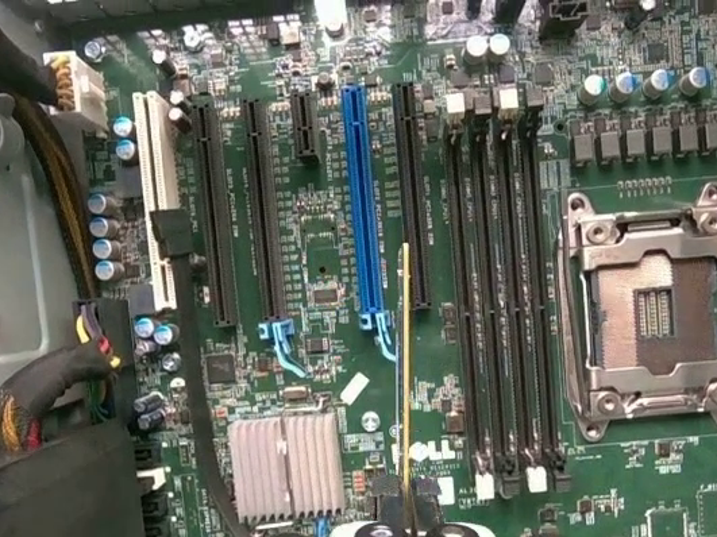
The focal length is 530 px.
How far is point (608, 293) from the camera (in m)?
0.217
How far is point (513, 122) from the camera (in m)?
0.206
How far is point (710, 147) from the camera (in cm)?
20.9
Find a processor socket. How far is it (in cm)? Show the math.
Pixel: (650, 279)
Edges: (646, 211), (663, 414)
Size in the image = sqrt((663 - 646)^2 + (414 - 211)^2) = 204 px
Real size ≈ 8.3 cm
Depth = focal length * real size / size in the image = 530 * 8.3 / 204 = 21.6 cm
